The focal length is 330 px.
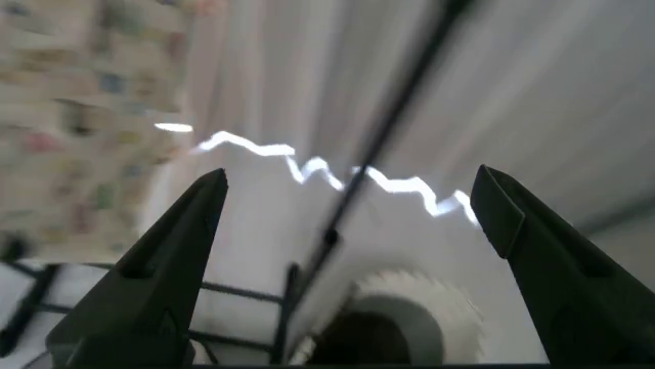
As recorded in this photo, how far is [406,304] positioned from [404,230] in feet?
1.570

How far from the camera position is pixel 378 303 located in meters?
0.930

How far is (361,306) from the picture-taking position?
95.1 cm

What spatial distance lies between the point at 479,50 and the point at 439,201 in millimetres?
729

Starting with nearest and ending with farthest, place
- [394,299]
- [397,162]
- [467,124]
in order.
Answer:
[394,299] → [467,124] → [397,162]

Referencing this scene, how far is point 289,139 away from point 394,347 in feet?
2.686

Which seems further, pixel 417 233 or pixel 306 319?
pixel 417 233

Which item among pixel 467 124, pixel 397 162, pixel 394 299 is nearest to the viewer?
pixel 394 299

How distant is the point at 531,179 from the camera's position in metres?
1.273

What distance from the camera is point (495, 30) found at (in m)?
0.816

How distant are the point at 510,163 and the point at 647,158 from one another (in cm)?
43.3

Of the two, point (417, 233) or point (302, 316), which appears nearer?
point (302, 316)

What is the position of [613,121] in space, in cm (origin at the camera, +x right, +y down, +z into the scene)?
(89.4, -19.0, 100.0)

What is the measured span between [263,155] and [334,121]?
359 millimetres

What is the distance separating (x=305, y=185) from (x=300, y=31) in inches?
24.05

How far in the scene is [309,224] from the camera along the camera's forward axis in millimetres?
1262

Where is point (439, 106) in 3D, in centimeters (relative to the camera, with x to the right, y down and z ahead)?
(36.4, -24.3, 103.9)

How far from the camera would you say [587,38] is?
79.4 cm

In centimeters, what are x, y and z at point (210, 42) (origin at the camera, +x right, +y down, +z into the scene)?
(-34.2, -42.3, 99.1)

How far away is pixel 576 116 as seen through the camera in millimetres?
992

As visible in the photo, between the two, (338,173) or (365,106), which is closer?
(365,106)

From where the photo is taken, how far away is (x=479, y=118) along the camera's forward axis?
3.467ft

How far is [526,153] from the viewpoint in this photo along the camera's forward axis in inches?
45.40
